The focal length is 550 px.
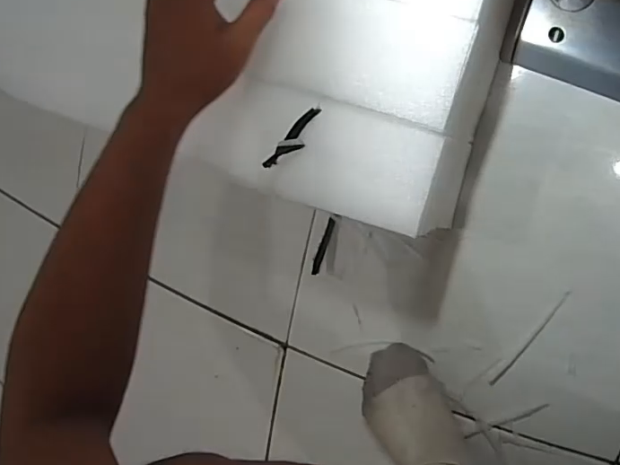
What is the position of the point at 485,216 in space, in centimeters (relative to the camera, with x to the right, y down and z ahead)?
(17.2, -1.5, 52.6)

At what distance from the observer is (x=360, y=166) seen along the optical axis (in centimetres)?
43.6

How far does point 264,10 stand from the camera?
38.4cm

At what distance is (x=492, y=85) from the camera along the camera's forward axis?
1.638ft

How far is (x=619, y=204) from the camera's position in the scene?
467 millimetres

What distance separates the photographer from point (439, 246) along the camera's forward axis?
552mm

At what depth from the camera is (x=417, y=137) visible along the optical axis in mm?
411

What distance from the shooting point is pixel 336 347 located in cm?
62.6

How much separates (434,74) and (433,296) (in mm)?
256

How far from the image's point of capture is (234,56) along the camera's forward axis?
0.384m

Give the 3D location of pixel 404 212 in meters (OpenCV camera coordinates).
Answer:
(0.074, -0.016, 0.426)

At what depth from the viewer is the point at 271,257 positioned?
642 mm

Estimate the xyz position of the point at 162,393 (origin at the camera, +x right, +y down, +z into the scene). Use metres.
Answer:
(-0.220, 0.227, 0.752)
